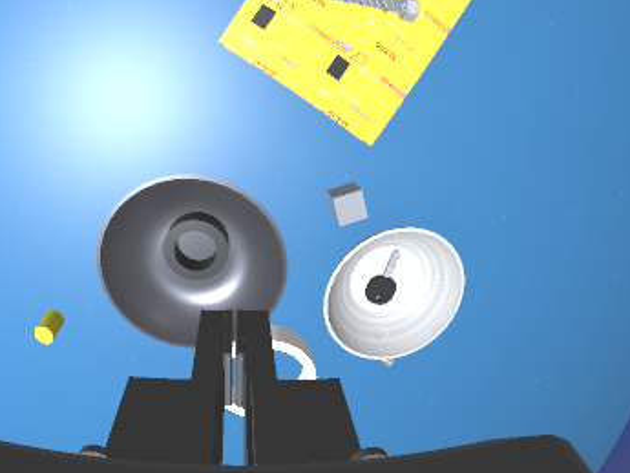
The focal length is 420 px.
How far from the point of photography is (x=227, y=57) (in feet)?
0.896

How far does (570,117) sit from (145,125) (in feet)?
1.194

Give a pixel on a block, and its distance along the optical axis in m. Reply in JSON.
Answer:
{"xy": [347, 203], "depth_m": 0.305}

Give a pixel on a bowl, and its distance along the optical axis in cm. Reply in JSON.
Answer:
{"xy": [168, 294], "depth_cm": 32.7}

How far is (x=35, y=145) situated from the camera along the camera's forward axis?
269 mm

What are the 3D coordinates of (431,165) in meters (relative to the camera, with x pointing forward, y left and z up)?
(0.328, -0.094, 0.055)

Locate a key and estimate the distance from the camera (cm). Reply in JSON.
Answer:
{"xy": [382, 283], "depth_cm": 35.2}

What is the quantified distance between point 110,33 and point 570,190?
41.7 cm

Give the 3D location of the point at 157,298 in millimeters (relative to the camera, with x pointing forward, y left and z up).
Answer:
(323, 126, -51)

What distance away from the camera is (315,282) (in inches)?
13.76

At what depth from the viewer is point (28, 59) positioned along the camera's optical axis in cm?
24.4

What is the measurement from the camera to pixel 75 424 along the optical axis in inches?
14.86

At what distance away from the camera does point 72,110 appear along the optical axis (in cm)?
26.6

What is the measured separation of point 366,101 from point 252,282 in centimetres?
16.1

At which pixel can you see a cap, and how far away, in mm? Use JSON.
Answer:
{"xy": [50, 325], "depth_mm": 303}

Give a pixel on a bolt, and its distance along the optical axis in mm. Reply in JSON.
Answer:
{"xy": [378, 2], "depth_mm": 241}

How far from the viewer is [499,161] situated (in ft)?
1.103

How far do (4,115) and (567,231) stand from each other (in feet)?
1.684

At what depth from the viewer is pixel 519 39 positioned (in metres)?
0.300
